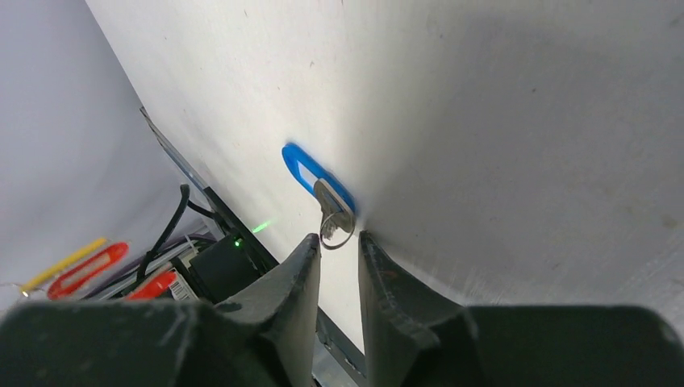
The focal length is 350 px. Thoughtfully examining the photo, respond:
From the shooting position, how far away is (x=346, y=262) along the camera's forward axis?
18.6cm

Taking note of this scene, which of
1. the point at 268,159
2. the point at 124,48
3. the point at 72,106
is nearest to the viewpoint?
the point at 268,159

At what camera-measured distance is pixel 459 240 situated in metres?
0.10

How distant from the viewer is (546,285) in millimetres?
85

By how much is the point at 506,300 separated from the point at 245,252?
33.9 centimetres

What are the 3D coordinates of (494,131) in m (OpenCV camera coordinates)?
(0.032, -0.014, 0.073)

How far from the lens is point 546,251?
0.259ft

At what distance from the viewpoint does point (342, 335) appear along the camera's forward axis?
29.4 cm

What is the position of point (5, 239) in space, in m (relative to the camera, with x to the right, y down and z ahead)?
(-0.482, 0.062, 0.493)

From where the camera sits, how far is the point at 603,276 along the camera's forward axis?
0.233 feet

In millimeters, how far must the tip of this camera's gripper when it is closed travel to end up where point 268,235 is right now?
168

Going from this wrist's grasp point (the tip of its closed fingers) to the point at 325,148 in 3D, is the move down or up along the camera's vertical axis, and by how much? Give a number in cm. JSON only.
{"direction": "up", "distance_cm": 3.6}

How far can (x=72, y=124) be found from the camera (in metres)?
0.48

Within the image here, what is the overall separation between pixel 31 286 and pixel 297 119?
0.65 m

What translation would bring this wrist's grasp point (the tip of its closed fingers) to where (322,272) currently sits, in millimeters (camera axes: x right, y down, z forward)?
(-12, 32, 83)

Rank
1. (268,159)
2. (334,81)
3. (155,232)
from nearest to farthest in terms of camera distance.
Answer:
1. (334,81)
2. (268,159)
3. (155,232)

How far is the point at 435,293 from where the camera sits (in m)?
0.08

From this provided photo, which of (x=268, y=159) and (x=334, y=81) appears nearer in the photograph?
(x=334, y=81)

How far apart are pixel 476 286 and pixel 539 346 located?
0.08 meters

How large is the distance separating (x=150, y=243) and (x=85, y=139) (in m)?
0.25

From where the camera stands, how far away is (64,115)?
468mm

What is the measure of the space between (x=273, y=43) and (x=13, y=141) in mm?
513

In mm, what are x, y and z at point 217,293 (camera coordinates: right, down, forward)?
(-138, 107, 381)

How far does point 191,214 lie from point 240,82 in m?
0.58

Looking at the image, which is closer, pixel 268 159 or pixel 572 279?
pixel 572 279

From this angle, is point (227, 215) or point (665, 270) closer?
point (665, 270)

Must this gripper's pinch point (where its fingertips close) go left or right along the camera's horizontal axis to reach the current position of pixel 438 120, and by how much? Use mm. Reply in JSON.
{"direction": "right", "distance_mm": 24}
